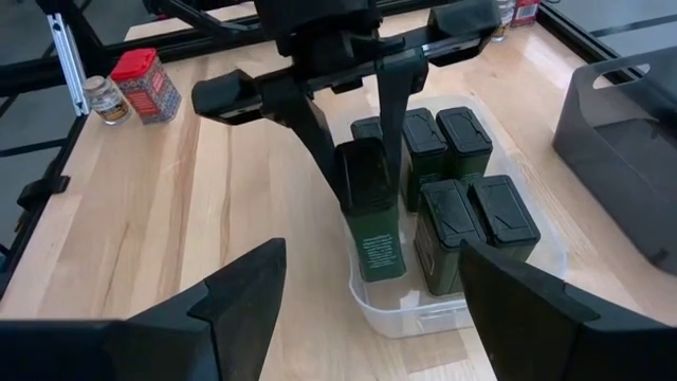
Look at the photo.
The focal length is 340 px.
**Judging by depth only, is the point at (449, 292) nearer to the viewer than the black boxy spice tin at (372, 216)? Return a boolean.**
false

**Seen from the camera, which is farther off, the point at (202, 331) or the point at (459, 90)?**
the point at (459, 90)

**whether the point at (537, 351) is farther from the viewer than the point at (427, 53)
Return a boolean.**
false

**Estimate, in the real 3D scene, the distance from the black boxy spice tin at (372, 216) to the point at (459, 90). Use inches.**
13.4 inches

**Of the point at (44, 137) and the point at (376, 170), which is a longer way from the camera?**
the point at (44, 137)

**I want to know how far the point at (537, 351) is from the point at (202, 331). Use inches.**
2.6 inches

